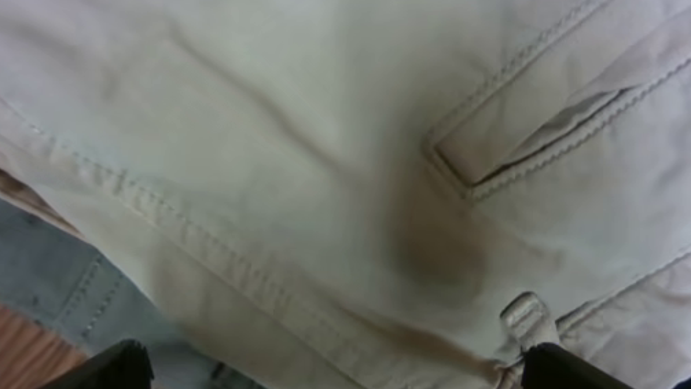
(1) Work out how far the welt pocket at x=532, y=129 is from the camera's viewpoint.
Solution: Maybe 0.105 m.
(2) Does pixel x=238, y=375 appear deeper in the image than pixel x=627, y=180? Return a boolean.
Solution: true
(3) Kindly provide the distance between the welt pocket at x=532, y=129 and pixel x=627, y=180.
Solution: Just about 0.030 m.
(4) Camera-to-pixel x=309, y=43 range?
Solution: Around 0.105 m.
(5) How far off is pixel x=296, y=205 from whoever took this picture?
Solution: I'd estimate 0.104 m.
(6) Quick one: depth of pixel x=30, y=180?
Solution: Estimated at 0.103 m.
